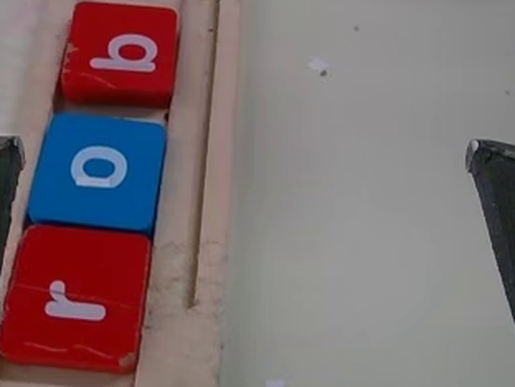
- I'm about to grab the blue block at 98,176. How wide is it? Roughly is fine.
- About 3 centimeters
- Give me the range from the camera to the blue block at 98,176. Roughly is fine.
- About 16 centimeters
